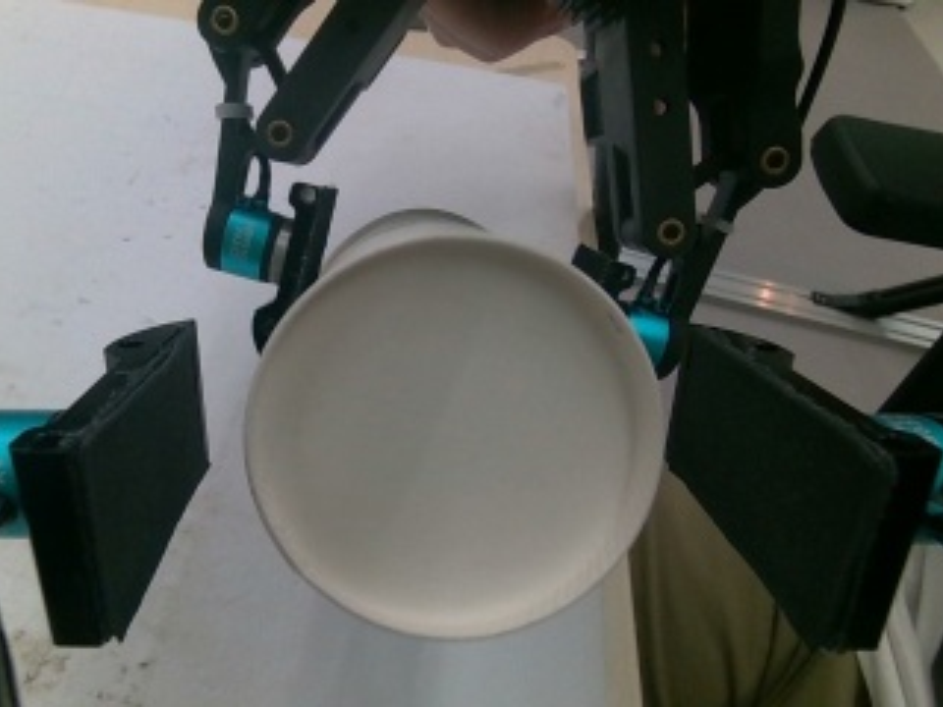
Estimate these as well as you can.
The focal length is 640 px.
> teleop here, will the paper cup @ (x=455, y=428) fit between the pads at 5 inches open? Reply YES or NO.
YES
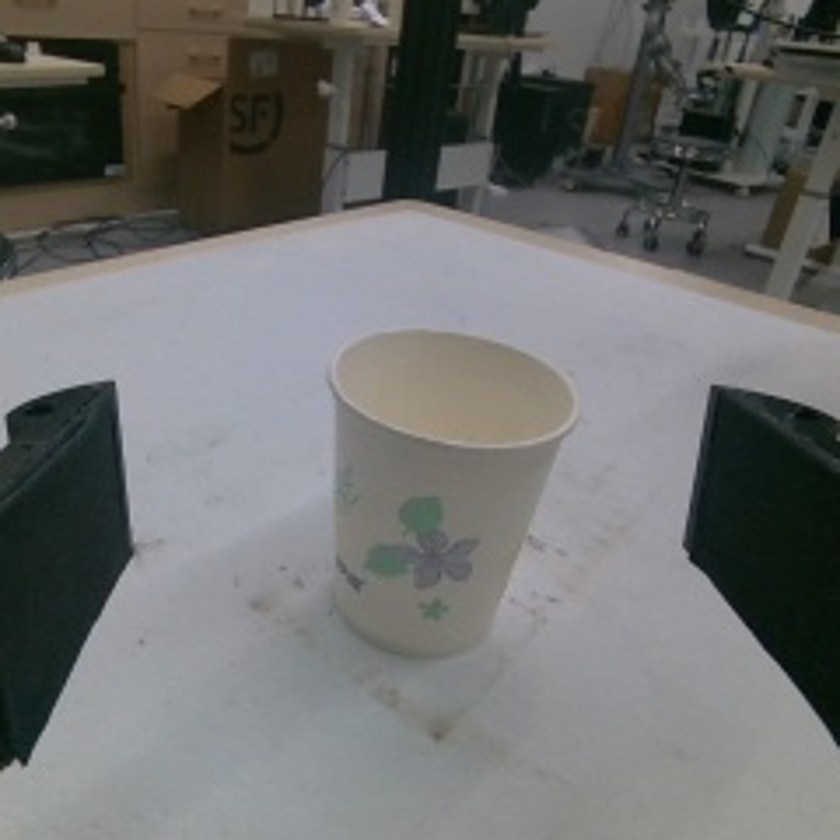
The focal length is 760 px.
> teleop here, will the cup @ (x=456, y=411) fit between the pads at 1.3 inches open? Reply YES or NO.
NO
